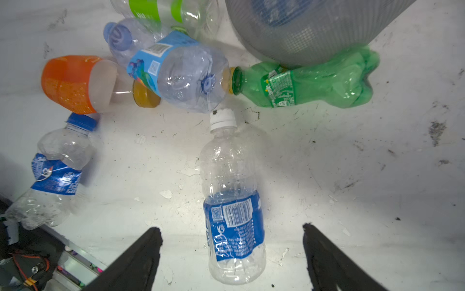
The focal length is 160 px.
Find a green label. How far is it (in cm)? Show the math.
Pixel: (276, 82)
Opposite edges: (275, 69), (280, 106)
Span in the image = √((280 − 275)² + (106 − 69)²) = 37 px
Physical span ≈ 4.0 cm
Distance from the camera = focal length × physical span ÷ span in the image = 160 × 4.0 ÷ 37 = 17.3 cm
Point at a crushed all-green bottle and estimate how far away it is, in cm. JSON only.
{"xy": [335, 82], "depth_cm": 15.2}
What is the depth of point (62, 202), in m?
0.24
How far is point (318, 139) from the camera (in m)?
0.21
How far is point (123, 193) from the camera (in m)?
0.24
